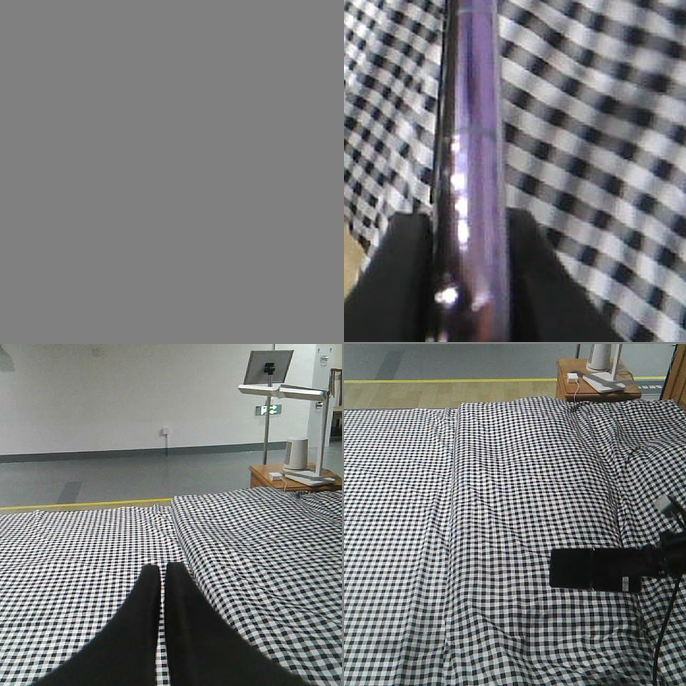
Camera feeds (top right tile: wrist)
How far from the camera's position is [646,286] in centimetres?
39.4

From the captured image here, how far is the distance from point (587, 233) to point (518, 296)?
0.33 metres

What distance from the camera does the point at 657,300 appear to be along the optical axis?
0.39 m

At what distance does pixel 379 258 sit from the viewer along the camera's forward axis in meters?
0.10

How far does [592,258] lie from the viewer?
41.3 cm

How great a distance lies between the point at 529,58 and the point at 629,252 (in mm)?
114

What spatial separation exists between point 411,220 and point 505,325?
31mm

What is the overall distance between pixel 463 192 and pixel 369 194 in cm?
53.3

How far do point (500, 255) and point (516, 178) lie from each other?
333mm

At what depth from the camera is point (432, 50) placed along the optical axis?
619mm

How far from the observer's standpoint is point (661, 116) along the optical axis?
411 mm

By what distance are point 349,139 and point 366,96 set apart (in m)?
0.04

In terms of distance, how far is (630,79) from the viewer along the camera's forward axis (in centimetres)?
41.3

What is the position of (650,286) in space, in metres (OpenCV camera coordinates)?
(0.066, 0.055, 0.393)

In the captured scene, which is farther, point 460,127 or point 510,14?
point 510,14

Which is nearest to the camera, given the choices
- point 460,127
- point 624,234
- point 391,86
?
point 460,127

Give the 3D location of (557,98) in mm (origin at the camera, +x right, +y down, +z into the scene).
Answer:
(23, -39, 420)

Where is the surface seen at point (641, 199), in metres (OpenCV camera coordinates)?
(0.066, 0.014, 0.415)

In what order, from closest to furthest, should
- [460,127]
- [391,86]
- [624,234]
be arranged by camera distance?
[460,127], [624,234], [391,86]

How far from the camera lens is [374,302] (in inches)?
3.49

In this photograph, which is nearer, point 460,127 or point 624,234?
point 460,127

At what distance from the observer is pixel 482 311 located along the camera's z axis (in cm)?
8.4
